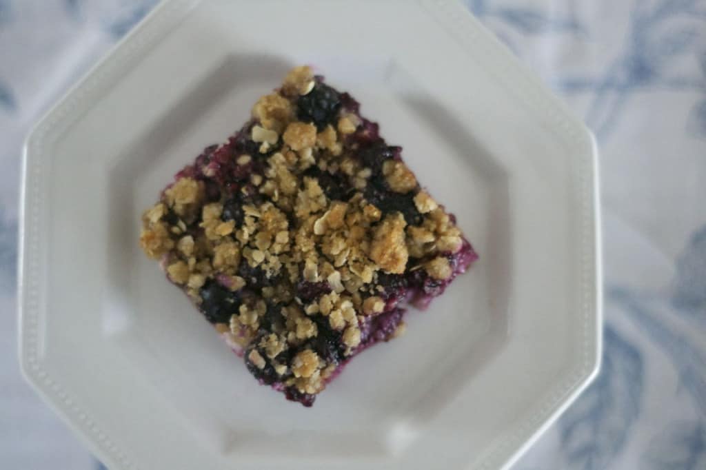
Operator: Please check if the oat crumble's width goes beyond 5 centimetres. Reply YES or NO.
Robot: YES
